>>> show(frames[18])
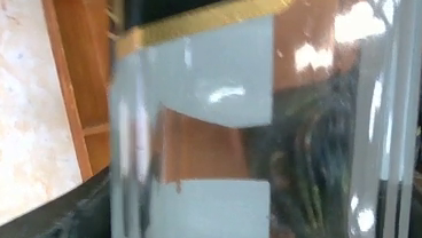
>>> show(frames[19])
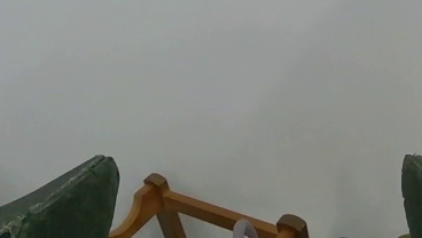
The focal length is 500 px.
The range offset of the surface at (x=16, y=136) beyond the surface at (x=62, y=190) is 504 millimeters.
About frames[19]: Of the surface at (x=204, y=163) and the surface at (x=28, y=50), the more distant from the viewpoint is the surface at (x=204, y=163).
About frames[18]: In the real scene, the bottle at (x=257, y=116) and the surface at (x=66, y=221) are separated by 42 millimeters, point to point.
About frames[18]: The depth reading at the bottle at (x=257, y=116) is 90 millimeters.
